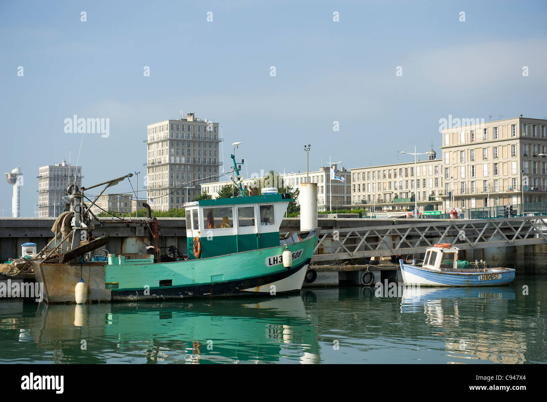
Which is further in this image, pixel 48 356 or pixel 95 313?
pixel 95 313

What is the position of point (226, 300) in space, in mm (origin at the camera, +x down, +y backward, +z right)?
(4168, -23031, -1961)

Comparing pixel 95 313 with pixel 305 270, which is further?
pixel 305 270

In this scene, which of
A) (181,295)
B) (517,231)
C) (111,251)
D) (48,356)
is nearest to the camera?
(48,356)

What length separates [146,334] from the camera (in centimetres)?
1609

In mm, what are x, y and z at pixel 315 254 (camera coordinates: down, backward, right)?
(3018, -31125, 2365)

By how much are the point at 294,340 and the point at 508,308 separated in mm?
10383

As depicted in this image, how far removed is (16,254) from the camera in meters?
27.7

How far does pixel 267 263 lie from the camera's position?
2336 cm

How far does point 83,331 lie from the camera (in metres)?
16.7

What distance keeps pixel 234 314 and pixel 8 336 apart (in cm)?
732

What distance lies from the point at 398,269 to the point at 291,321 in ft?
44.9

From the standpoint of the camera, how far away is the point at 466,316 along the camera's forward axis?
63.2 feet

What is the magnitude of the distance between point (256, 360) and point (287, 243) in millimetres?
11930

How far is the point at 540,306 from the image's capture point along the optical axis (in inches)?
868

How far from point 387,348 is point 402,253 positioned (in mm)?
18072

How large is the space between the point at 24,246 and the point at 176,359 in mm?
16056

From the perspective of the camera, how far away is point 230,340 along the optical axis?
15.2m

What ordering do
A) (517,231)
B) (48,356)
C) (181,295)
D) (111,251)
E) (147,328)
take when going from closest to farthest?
(48,356) < (147,328) < (181,295) < (111,251) < (517,231)

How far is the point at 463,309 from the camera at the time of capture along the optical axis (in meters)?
21.0

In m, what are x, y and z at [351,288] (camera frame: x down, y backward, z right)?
(4.65, -29.44, 4.15)

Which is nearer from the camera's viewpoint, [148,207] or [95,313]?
[95,313]

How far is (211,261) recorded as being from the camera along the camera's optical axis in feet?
75.2
